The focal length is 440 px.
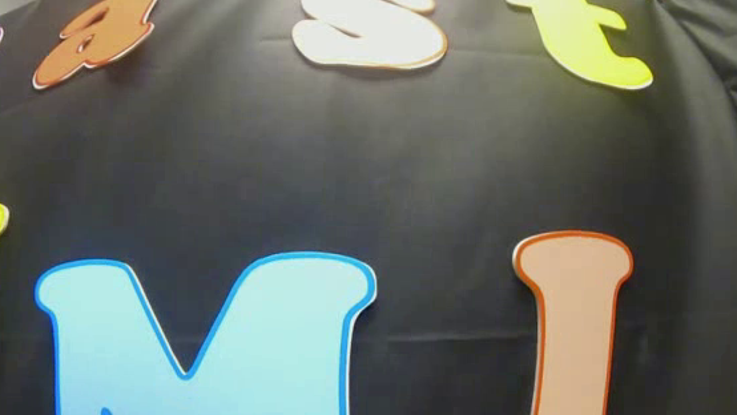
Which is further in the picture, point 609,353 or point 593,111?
point 593,111

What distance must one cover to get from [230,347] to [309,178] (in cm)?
19.0

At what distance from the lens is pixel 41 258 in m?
0.356

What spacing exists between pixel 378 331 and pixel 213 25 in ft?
1.587

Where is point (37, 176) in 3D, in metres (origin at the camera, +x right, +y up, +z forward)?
(-0.384, 0.074, 0.396)

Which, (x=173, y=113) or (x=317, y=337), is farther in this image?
(x=173, y=113)

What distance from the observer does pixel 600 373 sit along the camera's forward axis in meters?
0.352

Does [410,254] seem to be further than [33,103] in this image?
No

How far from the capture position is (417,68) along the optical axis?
1.561ft

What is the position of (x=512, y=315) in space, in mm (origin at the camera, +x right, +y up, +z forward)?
(134, -107, 364)

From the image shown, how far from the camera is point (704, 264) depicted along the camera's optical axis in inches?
15.95

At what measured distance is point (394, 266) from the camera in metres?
0.371

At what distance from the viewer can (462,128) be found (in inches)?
17.33

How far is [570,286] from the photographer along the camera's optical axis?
37.9 cm

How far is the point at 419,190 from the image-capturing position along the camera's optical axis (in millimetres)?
404

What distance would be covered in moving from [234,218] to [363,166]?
0.437ft

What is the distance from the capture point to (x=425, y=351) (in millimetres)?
345

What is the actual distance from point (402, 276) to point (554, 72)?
367 mm

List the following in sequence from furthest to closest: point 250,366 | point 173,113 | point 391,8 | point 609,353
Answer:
point 391,8, point 173,113, point 609,353, point 250,366

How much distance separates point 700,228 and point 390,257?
0.406 m

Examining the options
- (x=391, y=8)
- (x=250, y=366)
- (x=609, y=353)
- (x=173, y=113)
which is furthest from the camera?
(x=391, y=8)

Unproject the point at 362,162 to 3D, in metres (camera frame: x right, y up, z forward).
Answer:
(-0.005, 0.050, 0.414)

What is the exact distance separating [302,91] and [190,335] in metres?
0.307
